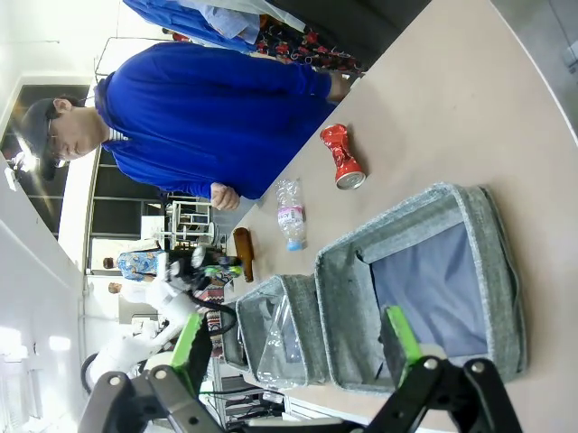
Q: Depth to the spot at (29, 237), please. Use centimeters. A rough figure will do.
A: 279 cm
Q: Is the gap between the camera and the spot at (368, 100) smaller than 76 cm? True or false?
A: true
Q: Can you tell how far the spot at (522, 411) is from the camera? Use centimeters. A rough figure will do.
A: 25 cm
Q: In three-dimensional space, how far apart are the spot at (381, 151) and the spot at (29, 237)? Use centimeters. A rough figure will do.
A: 381 cm
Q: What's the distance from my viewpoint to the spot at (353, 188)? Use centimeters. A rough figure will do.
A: 57 cm
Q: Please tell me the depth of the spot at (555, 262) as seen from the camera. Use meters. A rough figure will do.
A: 0.25 m
